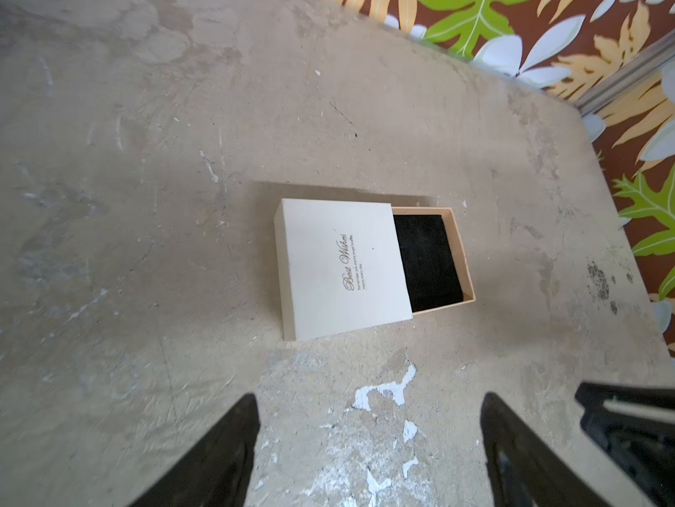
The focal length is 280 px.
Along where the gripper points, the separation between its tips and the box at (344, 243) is 13 centimeters.
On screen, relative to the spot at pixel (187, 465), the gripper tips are higher.
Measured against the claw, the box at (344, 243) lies left.
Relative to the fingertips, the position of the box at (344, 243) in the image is higher.
